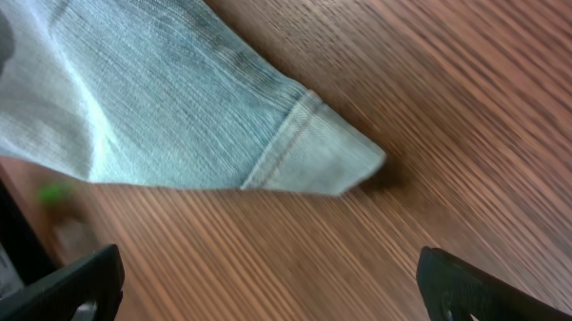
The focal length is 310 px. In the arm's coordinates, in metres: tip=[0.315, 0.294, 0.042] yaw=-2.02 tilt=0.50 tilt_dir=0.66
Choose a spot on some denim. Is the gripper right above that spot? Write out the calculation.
Denim: pixel (130, 97)
Spot straight below the gripper: (329, 202)
Offset right in the picture ~ -0.112 m
Offset up in the picture ~ 0.046 m
Picture right, in the arm's axes = (cos(yaw), sin(yaw)) = (cos(-2.02), sin(-2.02)) = (-0.434, -0.901)
Picture up, in the arm's axes = (-sin(yaw), cos(yaw)) = (0.901, -0.434)
Move = offset right * picture right + offset up * picture up = -0.112 * (-0.434, -0.901) + 0.046 * (0.901, -0.434) = (0.090, 0.081) m
New position = tip + move = (0.315, 0.294) + (0.090, 0.081) = (0.405, 0.375) m
Length of the move = sqrt(0.090**2 + 0.081**2) = 0.121 m
Lined up (within 0.02 m)? 0.121 >= 0.02, so no
